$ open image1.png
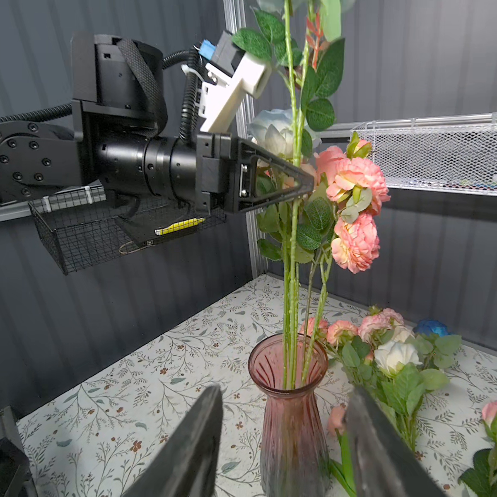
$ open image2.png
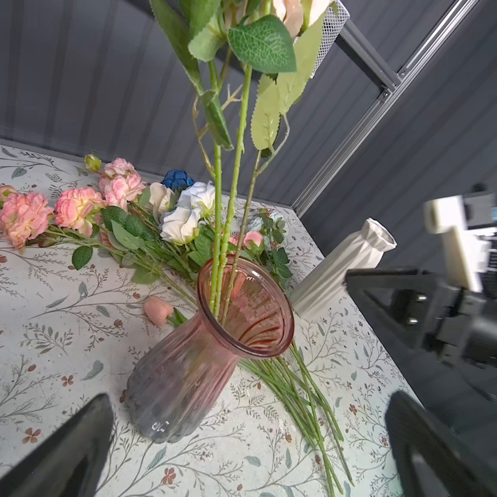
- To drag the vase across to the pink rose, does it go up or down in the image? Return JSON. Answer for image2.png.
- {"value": "up"}
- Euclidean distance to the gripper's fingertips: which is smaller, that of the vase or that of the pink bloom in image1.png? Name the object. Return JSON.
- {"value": "pink bloom"}
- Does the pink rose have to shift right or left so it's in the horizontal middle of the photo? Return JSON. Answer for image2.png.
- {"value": "right"}
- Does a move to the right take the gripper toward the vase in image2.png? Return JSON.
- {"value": false}
